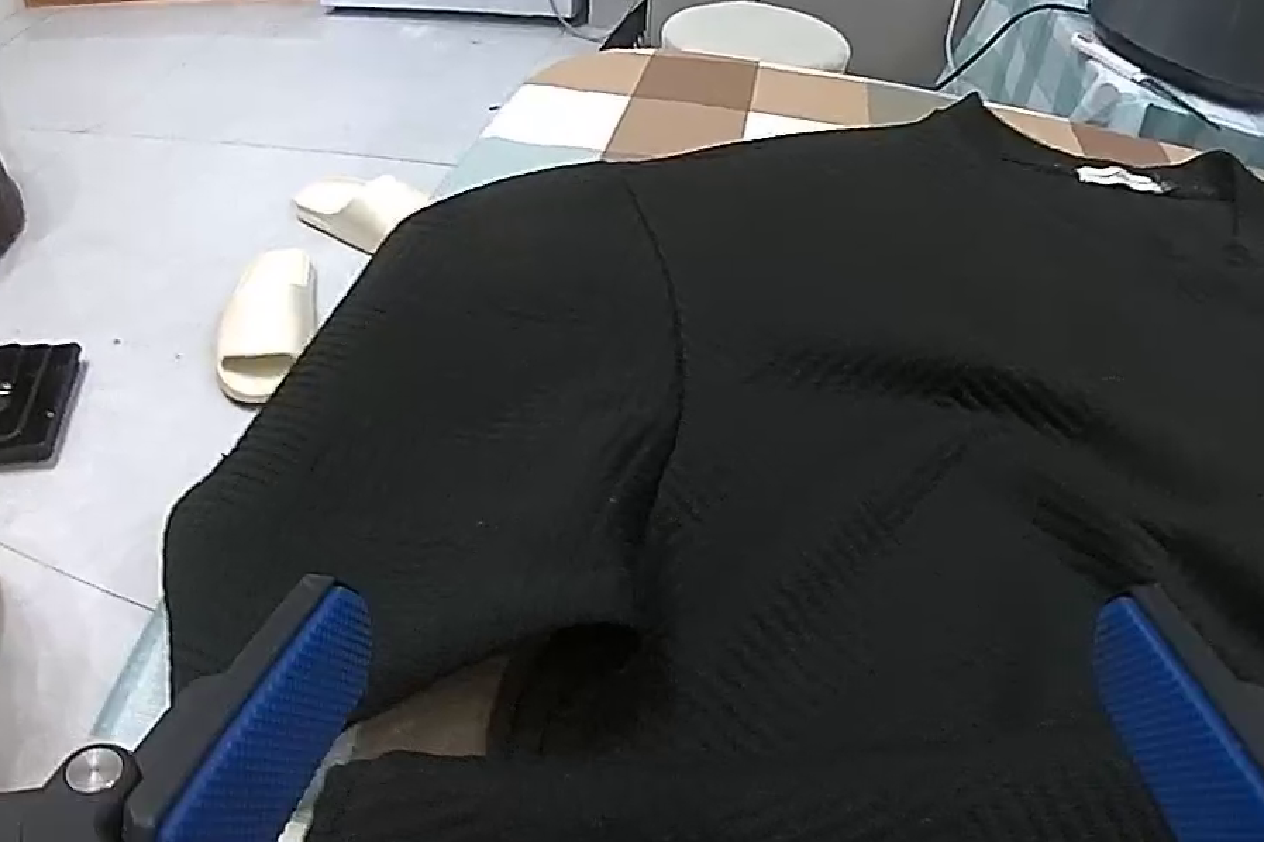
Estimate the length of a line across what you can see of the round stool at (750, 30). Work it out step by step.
True span ≈ 32.2 cm
Edges: (669, 19), (849, 45)
Span in pixels = √((849 − 669)² + (45 − 19)²) = 182 px
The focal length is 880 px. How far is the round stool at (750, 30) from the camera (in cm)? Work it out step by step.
Distance from the camera = focal length × true span ÷ span in pixels = 880 × 32.2 ÷ 182 = 155.7 cm
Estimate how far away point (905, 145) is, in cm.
50.6
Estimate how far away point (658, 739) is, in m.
0.226
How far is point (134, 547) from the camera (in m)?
0.811
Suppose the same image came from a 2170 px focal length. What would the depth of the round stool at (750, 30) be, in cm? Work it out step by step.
Distance from the camera = focal length × true span ÷ span in pixels = 2170 × 32.2 ÷ 182 = 383.9 cm
